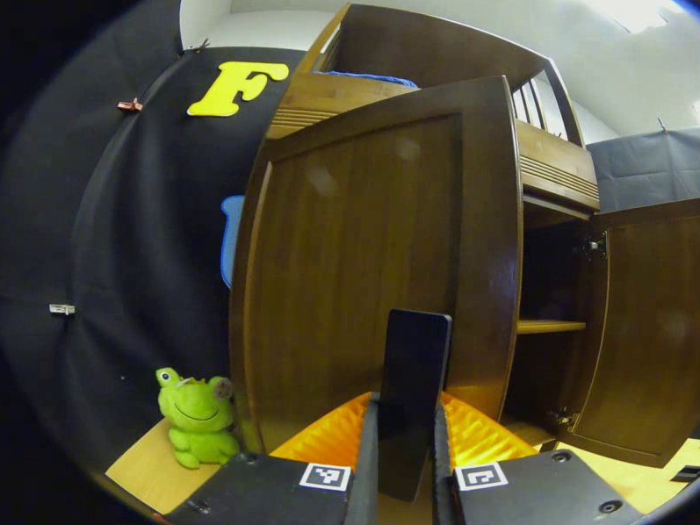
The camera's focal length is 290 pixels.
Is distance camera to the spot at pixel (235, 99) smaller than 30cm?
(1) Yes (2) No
(2)
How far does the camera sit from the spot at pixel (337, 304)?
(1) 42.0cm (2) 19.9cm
(2)
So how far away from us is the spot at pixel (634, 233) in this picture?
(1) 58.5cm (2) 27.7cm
(2)
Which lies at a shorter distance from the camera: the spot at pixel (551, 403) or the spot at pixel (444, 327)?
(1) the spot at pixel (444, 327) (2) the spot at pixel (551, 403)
(1)
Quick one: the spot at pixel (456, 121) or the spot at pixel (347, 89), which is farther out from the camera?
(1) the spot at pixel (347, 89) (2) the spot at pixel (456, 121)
(1)
